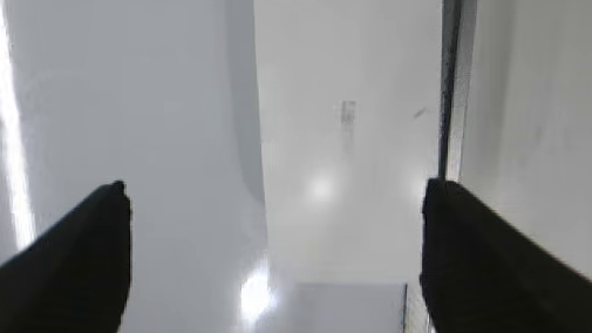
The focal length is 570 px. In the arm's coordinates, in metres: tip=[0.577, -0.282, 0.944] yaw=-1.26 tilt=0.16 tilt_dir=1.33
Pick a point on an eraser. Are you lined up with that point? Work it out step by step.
Eraser: pixel (347, 102)
Where the gripper would land: (302, 92)
Offset right in the image ≈ 0.015 m
Offset up in the image ≈ -0.003 m
Image right, in the arm's axes = (cos(yaw), sin(yaw)) = (cos(-1.26), sin(-1.26)) = (0.306, -0.952)
Image up, in the arm's axes = (-sin(yaw), cos(yaw)) = (0.952, 0.306)
Move = offset right × image right + offset up × image up = 0.015 × (0.306, -0.952) + (-0.003) × (0.952, 0.306) = (0.002, -0.015) m
Target = tip + move = (0.577, -0.282) + (0.002, -0.015) = (0.579, -0.297) m
Length of the move = √(0.002² + (-0.015)²) = 0.015 m
Lined up (within 0.02 m)? 0.015 < 0.02, so yes
